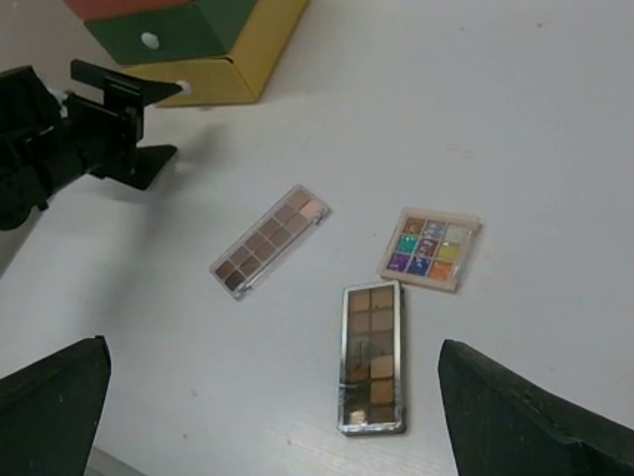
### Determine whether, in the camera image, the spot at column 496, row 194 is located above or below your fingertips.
above

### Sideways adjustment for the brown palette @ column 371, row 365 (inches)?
right: 2.7

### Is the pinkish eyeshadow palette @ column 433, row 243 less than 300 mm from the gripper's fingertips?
no

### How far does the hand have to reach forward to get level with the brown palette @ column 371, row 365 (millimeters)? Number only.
170

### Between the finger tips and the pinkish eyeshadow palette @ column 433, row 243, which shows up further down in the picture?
the finger tips

